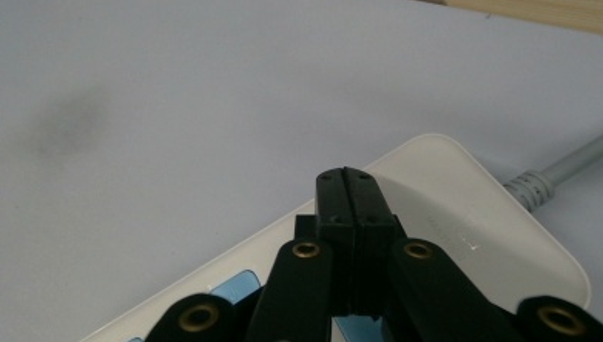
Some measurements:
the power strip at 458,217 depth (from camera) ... 0.105 m
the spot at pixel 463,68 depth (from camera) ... 0.163 m
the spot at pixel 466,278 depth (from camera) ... 0.061 m
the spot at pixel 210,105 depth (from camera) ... 0.190 m
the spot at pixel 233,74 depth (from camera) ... 0.196 m
